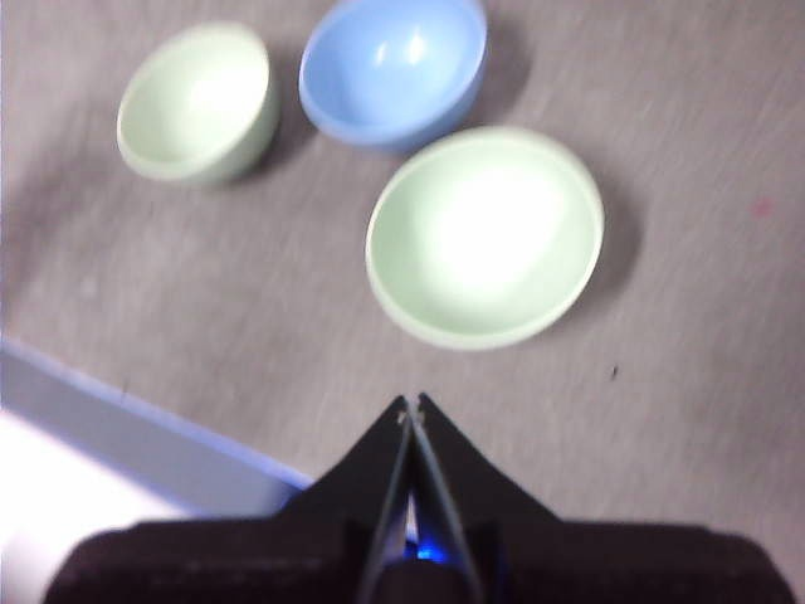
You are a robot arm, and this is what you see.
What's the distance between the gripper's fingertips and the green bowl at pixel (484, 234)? The gap is 26.3 cm.
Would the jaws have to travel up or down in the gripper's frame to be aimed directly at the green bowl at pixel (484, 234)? You'd move down.
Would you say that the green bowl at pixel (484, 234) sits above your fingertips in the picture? Yes.
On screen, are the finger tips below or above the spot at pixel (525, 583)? The finger tips appear above the spot at pixel (525, 583) in the camera image.
